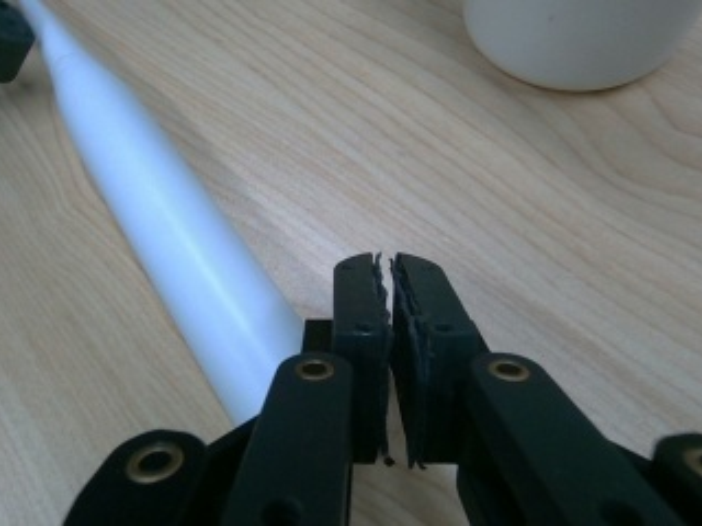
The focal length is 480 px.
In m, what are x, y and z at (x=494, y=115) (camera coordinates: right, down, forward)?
(0.044, -0.046, 0.148)

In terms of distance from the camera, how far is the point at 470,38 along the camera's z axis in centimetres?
16.3

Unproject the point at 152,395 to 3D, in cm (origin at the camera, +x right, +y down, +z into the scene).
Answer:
(-5.0, 3.4, 11.9)

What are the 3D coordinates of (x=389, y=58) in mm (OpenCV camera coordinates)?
(13, -70, 162)

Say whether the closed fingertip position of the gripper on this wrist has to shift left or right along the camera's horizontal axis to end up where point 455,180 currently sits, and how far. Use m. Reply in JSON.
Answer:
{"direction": "right", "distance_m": 0.023}

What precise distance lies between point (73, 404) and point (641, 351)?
0.463ft

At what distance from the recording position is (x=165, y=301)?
0.408ft

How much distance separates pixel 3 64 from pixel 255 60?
0.08 metres

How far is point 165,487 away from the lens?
2.09 inches

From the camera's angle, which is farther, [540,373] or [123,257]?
[123,257]

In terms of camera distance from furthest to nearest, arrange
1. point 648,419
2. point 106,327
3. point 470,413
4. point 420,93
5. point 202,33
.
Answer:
point 202,33 → point 420,93 → point 106,327 → point 648,419 → point 470,413

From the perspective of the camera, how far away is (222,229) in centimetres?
11.3

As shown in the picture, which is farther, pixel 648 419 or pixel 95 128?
pixel 95 128

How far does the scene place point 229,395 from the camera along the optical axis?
92 mm

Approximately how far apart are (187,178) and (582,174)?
0.11 meters

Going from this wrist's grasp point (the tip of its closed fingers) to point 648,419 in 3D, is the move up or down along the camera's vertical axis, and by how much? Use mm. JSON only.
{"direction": "down", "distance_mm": 27}

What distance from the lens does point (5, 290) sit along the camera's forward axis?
136 millimetres

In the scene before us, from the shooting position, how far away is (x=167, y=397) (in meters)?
0.12

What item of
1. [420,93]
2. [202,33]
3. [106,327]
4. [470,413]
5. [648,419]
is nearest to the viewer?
[470,413]

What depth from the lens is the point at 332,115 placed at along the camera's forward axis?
15.4cm

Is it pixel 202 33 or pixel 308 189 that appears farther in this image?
pixel 202 33

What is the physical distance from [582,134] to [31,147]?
178 millimetres

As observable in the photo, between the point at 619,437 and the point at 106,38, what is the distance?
212 mm

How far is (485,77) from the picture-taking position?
15.5 cm

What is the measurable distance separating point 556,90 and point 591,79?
11mm

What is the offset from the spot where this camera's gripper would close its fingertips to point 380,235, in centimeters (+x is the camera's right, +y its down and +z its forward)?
(0.1, -1.6, 2.1)

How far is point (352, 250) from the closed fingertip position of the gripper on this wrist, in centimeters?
2.4
